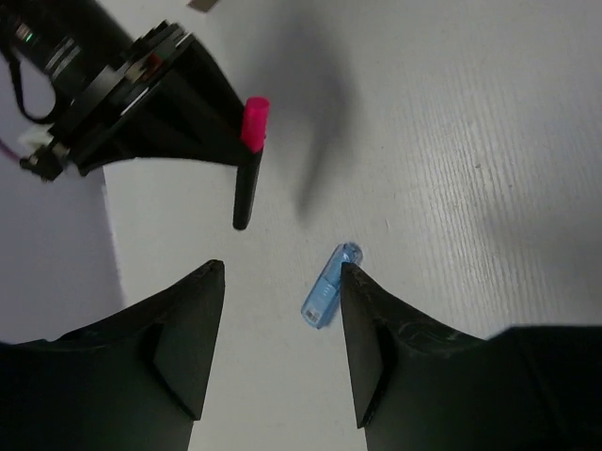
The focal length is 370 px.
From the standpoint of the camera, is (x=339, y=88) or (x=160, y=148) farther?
(x=339, y=88)

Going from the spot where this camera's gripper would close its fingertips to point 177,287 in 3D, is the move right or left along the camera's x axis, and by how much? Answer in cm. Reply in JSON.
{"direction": "left", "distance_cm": 3.0}

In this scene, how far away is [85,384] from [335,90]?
299mm

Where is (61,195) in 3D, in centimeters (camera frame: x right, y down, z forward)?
(-38.4, -5.5, 60.4)

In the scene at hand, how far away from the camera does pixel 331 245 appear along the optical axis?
1.074ft

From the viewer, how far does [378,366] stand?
7.5 centimetres

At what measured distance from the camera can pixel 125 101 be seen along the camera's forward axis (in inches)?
8.76

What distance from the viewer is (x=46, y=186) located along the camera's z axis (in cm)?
59.2

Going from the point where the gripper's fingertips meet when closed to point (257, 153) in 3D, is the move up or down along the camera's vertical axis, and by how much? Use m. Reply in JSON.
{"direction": "up", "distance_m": 0.070}

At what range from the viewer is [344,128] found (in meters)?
0.31

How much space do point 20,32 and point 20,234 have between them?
1.453 ft

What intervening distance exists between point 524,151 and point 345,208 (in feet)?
0.45

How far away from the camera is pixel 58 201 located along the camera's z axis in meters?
0.60

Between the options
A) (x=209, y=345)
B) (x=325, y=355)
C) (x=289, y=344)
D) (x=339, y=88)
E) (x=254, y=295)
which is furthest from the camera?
(x=254, y=295)

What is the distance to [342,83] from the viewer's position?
30.5cm

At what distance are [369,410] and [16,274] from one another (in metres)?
0.62

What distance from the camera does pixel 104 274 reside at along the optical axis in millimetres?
628

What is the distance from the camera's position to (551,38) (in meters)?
0.21

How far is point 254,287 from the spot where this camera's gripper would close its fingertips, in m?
0.26

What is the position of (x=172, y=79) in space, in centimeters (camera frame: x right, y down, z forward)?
(-7.2, -8.9, 21.8)

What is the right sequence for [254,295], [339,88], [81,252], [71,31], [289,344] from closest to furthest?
[71,31] → [339,88] → [289,344] → [254,295] → [81,252]

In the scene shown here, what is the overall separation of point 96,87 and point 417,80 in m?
0.21

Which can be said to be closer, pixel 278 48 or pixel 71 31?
pixel 71 31

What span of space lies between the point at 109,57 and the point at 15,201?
1.515ft

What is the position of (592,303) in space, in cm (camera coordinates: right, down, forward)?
(17.2, 4.3, 21.0)

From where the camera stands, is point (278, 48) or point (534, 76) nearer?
point (534, 76)

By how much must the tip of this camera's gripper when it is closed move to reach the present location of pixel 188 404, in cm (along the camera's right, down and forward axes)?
(-2.4, 3.2, -4.9)
